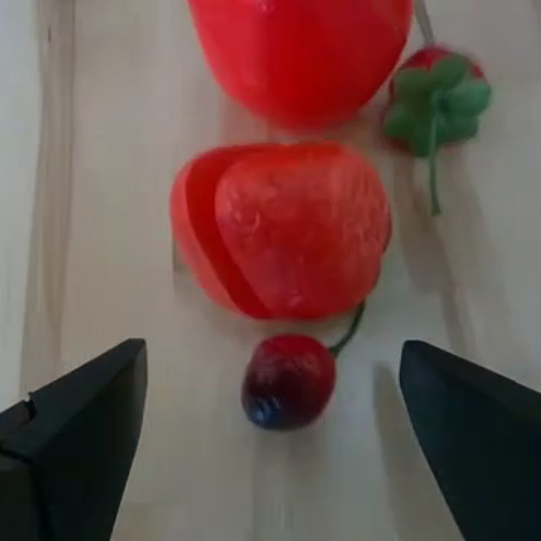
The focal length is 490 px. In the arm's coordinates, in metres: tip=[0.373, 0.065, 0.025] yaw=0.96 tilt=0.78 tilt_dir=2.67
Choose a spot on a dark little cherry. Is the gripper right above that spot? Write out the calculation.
Dark little cherry: at (289, 380)
Where the gripper would land: (276, 360)
Gap right in the picture ≈ 0.003 m
Gap up in the picture ≈ -0.005 m
Picture right, in the arm's axes = (cos(yaw), sin(yaw)) = (cos(0.96), sin(0.96)) = (0.574, 0.819)
Picture up, in the arm's axes = (-sin(yaw), cos(yaw)) = (-0.819, 0.574)
Move = gap right × picture right + gap up × picture up = 0.003 × (0.574, 0.819) + (-0.005) × (-0.819, 0.574) = (0.006, 0.000) m
Goal = tip + move = (0.373, 0.065) + (0.006, 0.000) = (0.379, 0.065) m
Length of the move = √(0.006² + 0.000²) = 0.006 m
Lined up (within 0.02 m)? 0.006 < 0.02, so yes
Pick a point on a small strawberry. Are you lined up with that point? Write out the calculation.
Small strawberry: at (436, 99)
Where the gripper would land: (276, 360)
Gap right in the picture ≈ 0.046 m
Gap up in the picture ≈ 0.070 m
Picture right, in the arm's axes = (cos(yaw), sin(yaw)) = (cos(0.96), sin(0.96)) = (0.574, 0.819)
Picture up, in the arm's axes = (-sin(yaw), cos(yaw)) = (-0.819, 0.574)
Move = gap right × picture right + gap up × picture up = 0.046 × (0.574, 0.819) + 0.070 × (-0.819, 0.574) = (-0.031, 0.078) m
Goal = tip + move = (0.373, 0.065) + (-0.031, 0.078) = (0.342, 0.143) m
Length of the move = √((-0.031)² + 0.078²) = 0.084 m
Lined up (within 0.02 m)? 0.084 ≥ 0.02, so no
